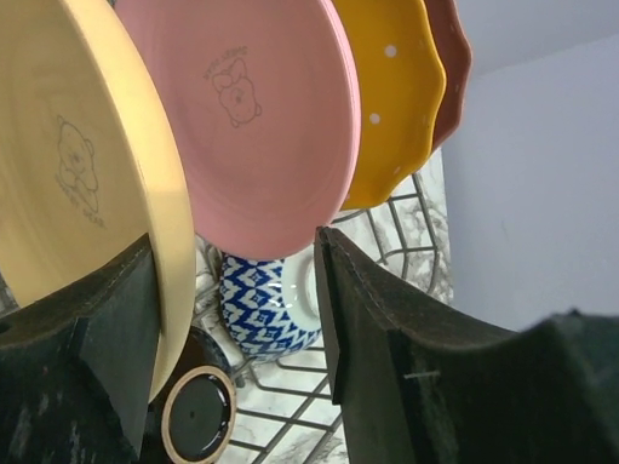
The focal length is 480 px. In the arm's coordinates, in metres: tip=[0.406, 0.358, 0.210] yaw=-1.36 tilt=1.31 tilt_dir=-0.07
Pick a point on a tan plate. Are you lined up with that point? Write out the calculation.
Tan plate: at (46, 98)
Going straight down, the gripper lands at: (61, 279)
Gap right in the image ≈ -0.039 m
Gap up in the image ≈ 0.068 m
Image right, in the arm's axes = (cos(yaw), sin(yaw)) = (cos(-1.36), sin(-1.36)) = (0.209, -0.978)
Image up, in the arm's axes = (-sin(yaw), cos(yaw)) = (0.978, 0.209)
Move = gap right × image right + gap up × image up = -0.039 × (0.209, -0.978) + 0.068 × (0.978, 0.209) = (0.058, 0.052) m
Target = tip + move = (0.406, 0.358) + (0.058, 0.052) = (0.464, 0.410) m
Distance to move = √(0.058² + 0.052²) = 0.078 m
Lined up (within 0.02 m)? 0.078 ≥ 0.02, so no
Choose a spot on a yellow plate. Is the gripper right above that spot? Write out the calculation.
Yellow plate: at (401, 76)
Going straight down, the gripper lands at: (61, 279)
Gap right in the image ≈ 0.160 m
Gap up in the image ≈ 0.132 m
Image right, in the arm's axes = (cos(yaw), sin(yaw)) = (cos(-1.36), sin(-1.36)) = (0.209, -0.978)
Image up, in the arm's axes = (-sin(yaw), cos(yaw)) = (0.978, 0.209)
Move = gap right × image right + gap up × image up = 0.160 × (0.209, -0.978) + 0.132 × (0.978, 0.209) = (0.163, -0.129) m
Target = tip + move = (0.406, 0.358) + (0.163, -0.129) = (0.569, 0.229) m
Distance to move = √(0.163² + (-0.129)²) = 0.208 m
Lined up (within 0.02 m)? 0.208 ≥ 0.02, so no
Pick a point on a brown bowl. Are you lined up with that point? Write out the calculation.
Brown bowl: at (452, 46)
Going straight down, the gripper lands at: (61, 279)
Gap right in the image ≈ 0.202 m
Gap up in the image ≈ 0.165 m
Image right, in the arm's axes = (cos(yaw), sin(yaw)) = (cos(-1.36), sin(-1.36)) = (0.209, -0.978)
Image up, in the arm's axes = (-sin(yaw), cos(yaw)) = (0.978, 0.209)
Move = gap right × image right + gap up × image up = 0.202 × (0.209, -0.978) + 0.165 × (0.978, 0.209) = (0.204, -0.163) m
Target = tip + move = (0.406, 0.358) + (0.204, -0.163) = (0.610, 0.195) m
Distance to move = √(0.204² + (-0.163)²) = 0.261 m
Lined up (within 0.02 m)? 0.261 ≥ 0.02, so no
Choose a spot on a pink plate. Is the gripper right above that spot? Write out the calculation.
Pink plate: at (234, 28)
Going straight down, the gripper lands at: (61, 279)
Gap right in the image ≈ 0.049 m
Gap up in the image ≈ 0.136 m
Image right, in the arm's axes = (cos(yaw), sin(yaw)) = (cos(-1.36), sin(-1.36)) = (0.209, -0.978)
Image up, in the arm's axes = (-sin(yaw), cos(yaw)) = (0.978, 0.209)
Move = gap right × image right + gap up × image up = 0.049 × (0.209, -0.978) + 0.136 × (0.978, 0.209) = (0.143, -0.019) m
Target = tip + move = (0.406, 0.358) + (0.143, -0.019) = (0.549, 0.339) m
Distance to move = √(0.143² + (-0.019)²) = 0.144 m
Lined up (within 0.02 m)? 0.144 ≥ 0.02, so no
